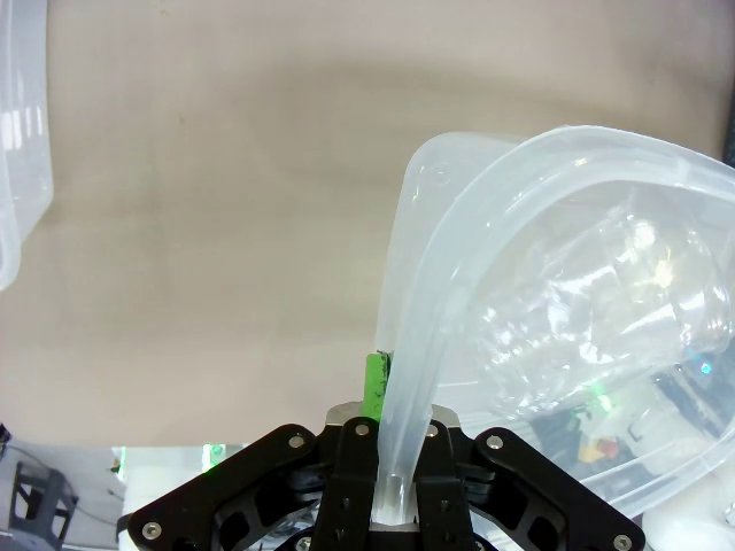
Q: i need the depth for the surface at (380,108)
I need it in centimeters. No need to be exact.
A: 28
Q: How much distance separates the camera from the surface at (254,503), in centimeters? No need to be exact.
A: 9
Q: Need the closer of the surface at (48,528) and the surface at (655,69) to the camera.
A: surface at (655,69)
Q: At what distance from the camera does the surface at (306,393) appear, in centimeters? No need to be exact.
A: 40
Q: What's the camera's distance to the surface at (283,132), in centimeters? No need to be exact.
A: 27
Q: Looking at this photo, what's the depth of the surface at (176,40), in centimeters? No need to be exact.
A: 22
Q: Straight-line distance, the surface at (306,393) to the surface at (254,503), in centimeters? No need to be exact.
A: 32
